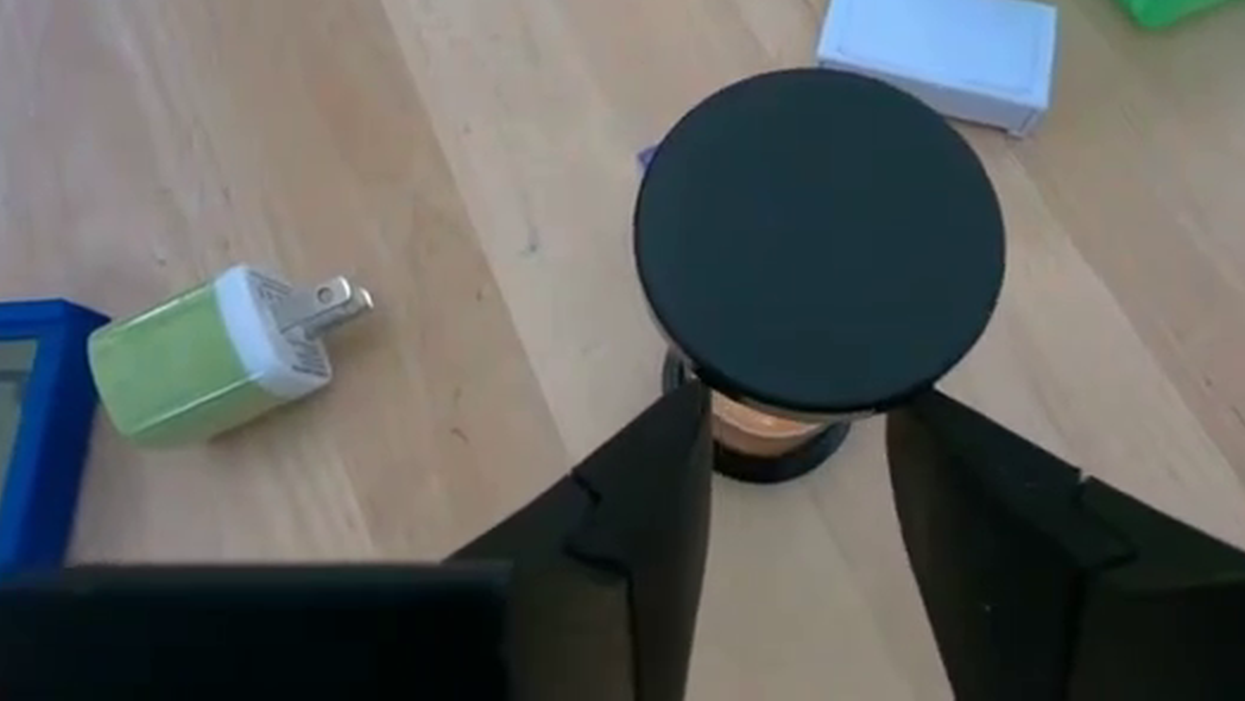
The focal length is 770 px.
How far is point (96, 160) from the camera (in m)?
0.21
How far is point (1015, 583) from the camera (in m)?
0.07
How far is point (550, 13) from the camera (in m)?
0.23
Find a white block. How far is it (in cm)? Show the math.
Location: (953, 43)
Edges: (825, 23), (1050, 74)
Apparent size = sqrt((1050 - 825)**2 + (74 - 23)**2) = 231 px
Real size ~ 6.1 cm
Depth = focal length * real size / apparent size = 770 * 6.1 / 231 = 20.3 cm
